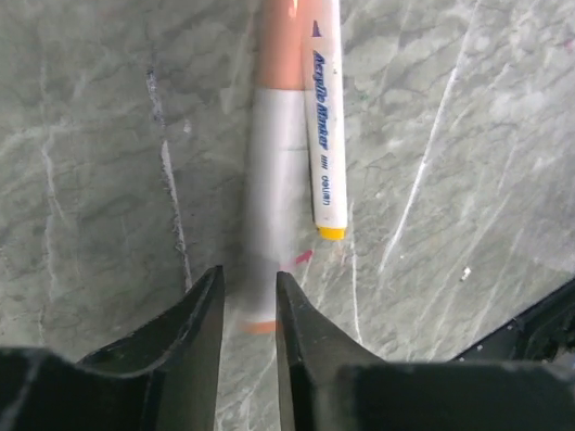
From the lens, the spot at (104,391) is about 4.7 cm away.
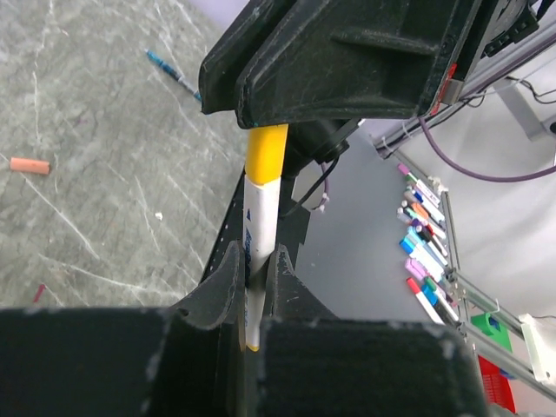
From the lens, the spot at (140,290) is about 33.8 cm away.
